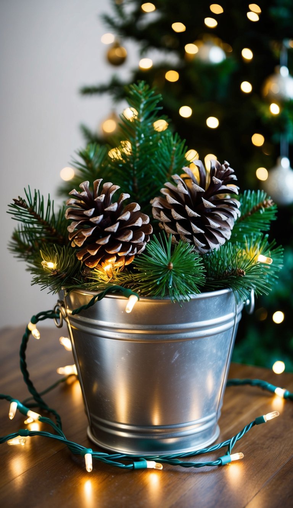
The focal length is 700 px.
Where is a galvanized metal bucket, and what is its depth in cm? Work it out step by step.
Pixel: (152, 370)
Opposite edges: (88, 435), (230, 290)
Size in the image = √((230 − 88)² + (435 − 290)²) = 203 px
True size ≈ 20.6 cm
Depth = focal length × true size / size in the image = 700 × 20.6 / 203 = 71.0 cm
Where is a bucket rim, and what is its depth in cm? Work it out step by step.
Pixel: (150, 298)
Opposite edges: (65, 295), (231, 292)
Size in the image = √((231 − 65)² + (295 − 292)²) = 166 px
True size ≈ 16.3 cm
Depth = focal length × true size / size in the image = 700 × 16.3 / 166 = 68.7 cm
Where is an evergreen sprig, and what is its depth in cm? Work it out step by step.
Pixel: (168, 270)
Opposite edges: (133, 265), (204, 276)
Size in the image = √((204 − 133)² + (276 − 265)²) = 72 px
True size ≈ 6.9 cm
Depth = focal length × true size / size in the image = 700 × 6.9 / 72 = 67.1 cm
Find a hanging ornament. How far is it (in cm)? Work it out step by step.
Pixel: (207, 50)
Opposite edges: (185, 48), (224, 51)
Size in the image = √((224 − 185)² + (51 − 48)²) = 39 px
True size ≈ 7.4 cm
Depth = focal length × true size / size in the image = 700 × 7.4 / 39 = 132.8 cm
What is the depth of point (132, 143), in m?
0.825
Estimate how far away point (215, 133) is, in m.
1.437
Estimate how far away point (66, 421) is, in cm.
81.9
